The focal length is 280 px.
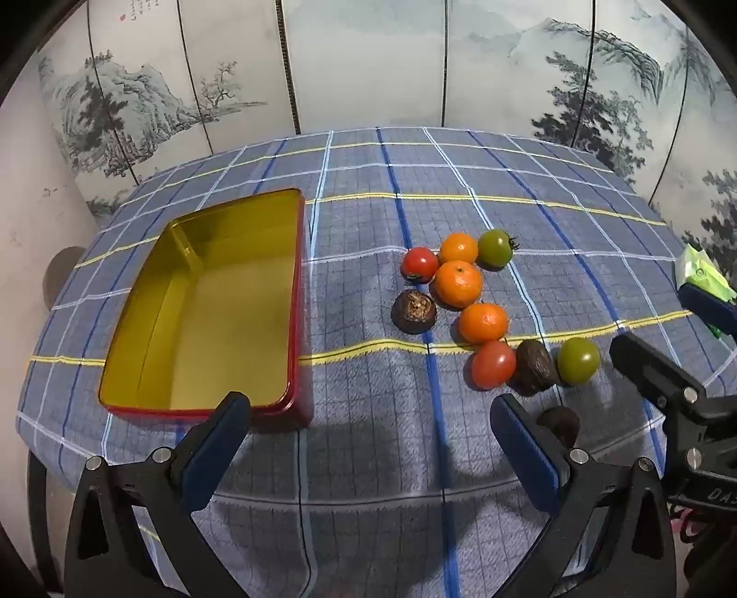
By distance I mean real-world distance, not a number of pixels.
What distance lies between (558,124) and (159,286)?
114.7 cm

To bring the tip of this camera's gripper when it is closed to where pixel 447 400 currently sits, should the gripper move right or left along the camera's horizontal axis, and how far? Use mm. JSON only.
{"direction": "right", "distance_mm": 54}

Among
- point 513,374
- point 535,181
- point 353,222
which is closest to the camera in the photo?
point 513,374

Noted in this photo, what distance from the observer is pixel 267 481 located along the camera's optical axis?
6.01 inches

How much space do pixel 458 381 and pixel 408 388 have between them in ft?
0.13

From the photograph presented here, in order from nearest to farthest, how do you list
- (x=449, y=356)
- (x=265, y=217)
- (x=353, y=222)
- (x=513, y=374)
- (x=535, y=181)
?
(x=513, y=374) < (x=449, y=356) < (x=265, y=217) < (x=353, y=222) < (x=535, y=181)

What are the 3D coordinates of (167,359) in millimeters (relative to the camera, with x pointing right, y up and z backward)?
(-186, -45, -210)

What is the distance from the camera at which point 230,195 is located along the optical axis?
384 mm

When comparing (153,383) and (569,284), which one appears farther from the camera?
(569,284)

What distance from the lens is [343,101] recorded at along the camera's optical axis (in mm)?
722

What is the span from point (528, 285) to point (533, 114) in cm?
85.9

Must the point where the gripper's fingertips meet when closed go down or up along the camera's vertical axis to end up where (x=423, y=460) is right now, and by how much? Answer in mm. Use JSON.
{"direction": "down", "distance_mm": 57}

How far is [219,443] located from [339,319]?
159 mm

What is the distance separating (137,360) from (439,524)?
28.3 centimetres

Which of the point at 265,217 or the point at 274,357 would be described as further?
the point at 265,217

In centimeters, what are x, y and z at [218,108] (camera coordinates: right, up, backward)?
(-58.4, 78.7, -76.7)

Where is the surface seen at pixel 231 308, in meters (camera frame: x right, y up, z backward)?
(-0.128, 0.003, -0.242)

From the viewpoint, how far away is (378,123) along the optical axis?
793mm

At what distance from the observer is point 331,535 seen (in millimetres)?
131

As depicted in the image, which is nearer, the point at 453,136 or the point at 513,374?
the point at 513,374

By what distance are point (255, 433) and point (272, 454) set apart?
2.0 centimetres

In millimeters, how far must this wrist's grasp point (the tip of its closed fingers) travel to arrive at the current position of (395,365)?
63

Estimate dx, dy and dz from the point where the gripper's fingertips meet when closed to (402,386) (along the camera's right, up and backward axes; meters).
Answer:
(0.022, -0.015, -0.052)

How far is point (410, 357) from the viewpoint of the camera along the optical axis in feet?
0.65

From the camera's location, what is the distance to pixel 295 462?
0.16m

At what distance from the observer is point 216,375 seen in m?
0.20

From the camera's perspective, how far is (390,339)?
0.677 feet
